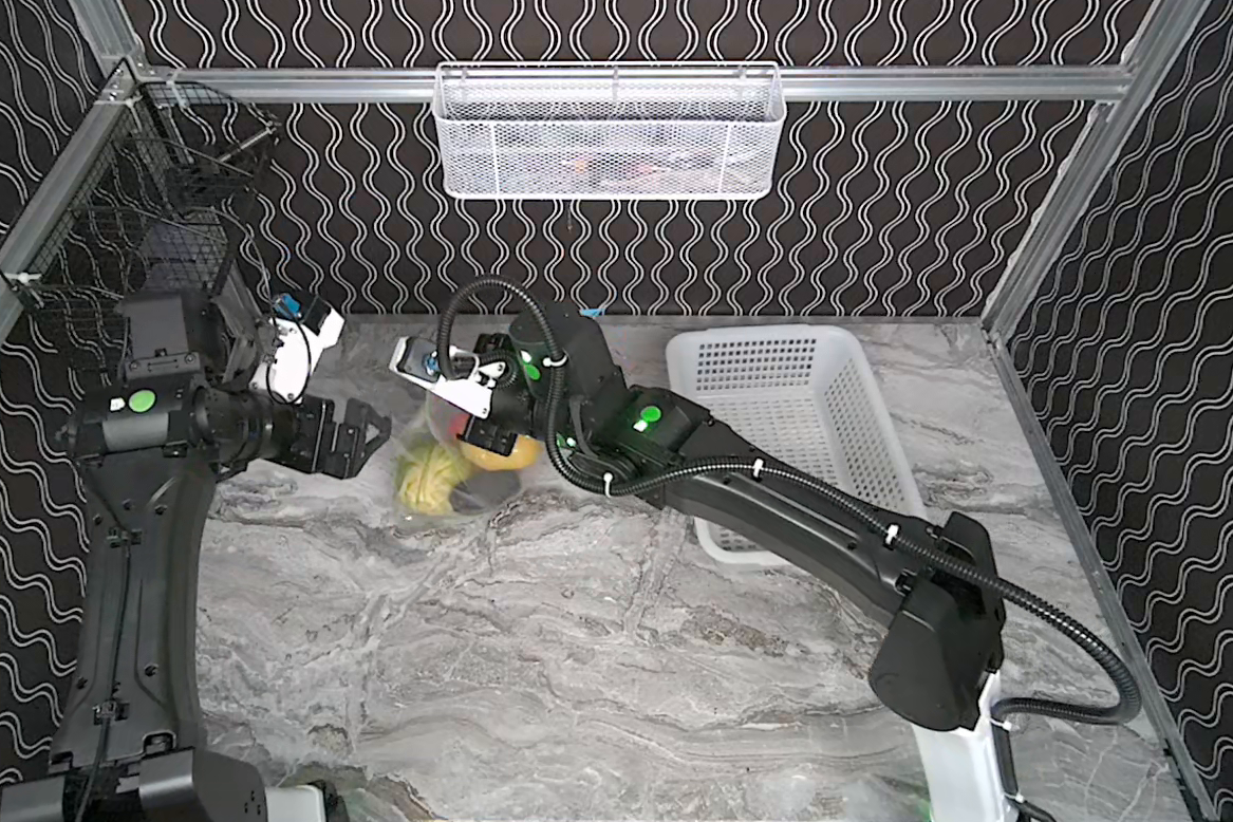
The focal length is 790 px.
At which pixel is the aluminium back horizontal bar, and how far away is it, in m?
(152, 81), 0.927 m
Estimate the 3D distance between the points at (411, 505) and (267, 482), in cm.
22.9
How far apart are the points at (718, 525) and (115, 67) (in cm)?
84.7
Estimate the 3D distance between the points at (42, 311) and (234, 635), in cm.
41.1
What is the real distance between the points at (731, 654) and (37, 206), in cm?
86.5
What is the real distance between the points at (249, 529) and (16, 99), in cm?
53.0
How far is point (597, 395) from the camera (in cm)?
59.6
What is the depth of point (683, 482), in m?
0.562
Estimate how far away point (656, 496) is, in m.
0.573
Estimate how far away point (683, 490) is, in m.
0.558
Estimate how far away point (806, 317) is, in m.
1.277
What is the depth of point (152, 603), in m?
0.438
